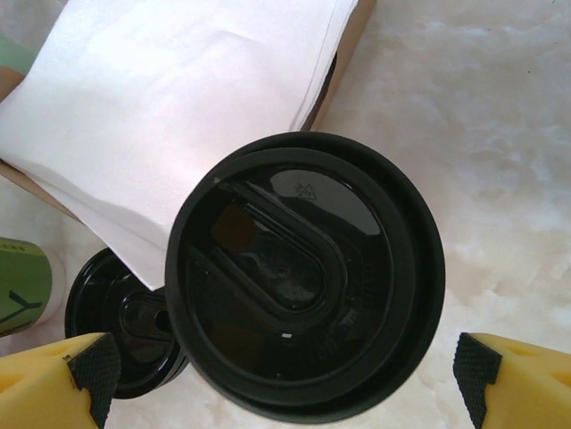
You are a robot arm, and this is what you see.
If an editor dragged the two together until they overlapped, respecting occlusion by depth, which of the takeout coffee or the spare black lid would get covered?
The spare black lid.

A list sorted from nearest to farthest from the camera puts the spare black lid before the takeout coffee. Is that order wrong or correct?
Wrong.

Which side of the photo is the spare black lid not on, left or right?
Right.

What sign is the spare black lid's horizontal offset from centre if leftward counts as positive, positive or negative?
Positive.

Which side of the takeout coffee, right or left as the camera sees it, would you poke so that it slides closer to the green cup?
Right.

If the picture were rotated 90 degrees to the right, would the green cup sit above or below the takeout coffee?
Above.

